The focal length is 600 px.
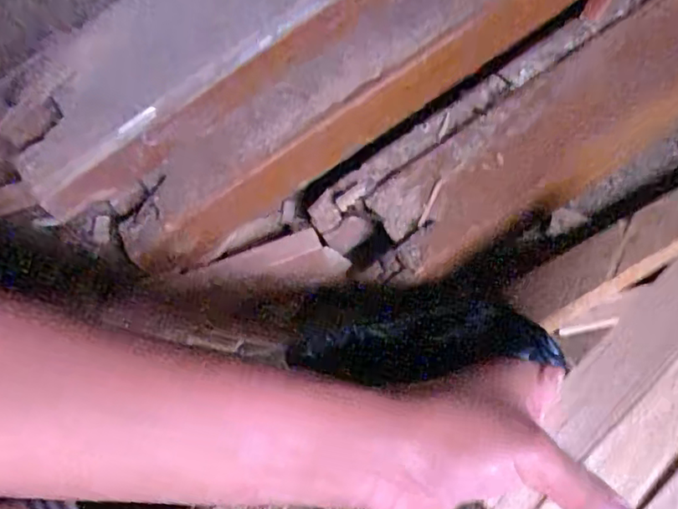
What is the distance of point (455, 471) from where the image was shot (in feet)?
0.83

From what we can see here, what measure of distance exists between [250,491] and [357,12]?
380 millimetres

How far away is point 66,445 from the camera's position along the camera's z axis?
261mm

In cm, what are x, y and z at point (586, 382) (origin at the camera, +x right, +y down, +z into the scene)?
(13.5, 6.9, 30.2)

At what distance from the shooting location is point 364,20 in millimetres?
515

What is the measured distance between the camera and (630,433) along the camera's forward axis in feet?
0.91

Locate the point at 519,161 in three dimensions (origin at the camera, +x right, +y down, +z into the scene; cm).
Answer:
(15.1, -7.6, 49.2)

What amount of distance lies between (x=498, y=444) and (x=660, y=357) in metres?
0.12

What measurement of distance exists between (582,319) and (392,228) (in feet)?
0.57

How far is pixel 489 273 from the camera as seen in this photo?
455 mm

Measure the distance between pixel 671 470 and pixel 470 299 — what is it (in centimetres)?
21.7

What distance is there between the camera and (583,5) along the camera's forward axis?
21.24 inches

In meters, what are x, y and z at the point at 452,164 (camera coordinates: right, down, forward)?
(0.099, -0.075, 0.514)

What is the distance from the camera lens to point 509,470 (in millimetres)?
251

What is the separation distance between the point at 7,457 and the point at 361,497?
0.484 feet

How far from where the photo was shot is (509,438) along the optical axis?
0.843 feet

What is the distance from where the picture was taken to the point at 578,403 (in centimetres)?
29.6

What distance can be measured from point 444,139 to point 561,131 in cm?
10.1
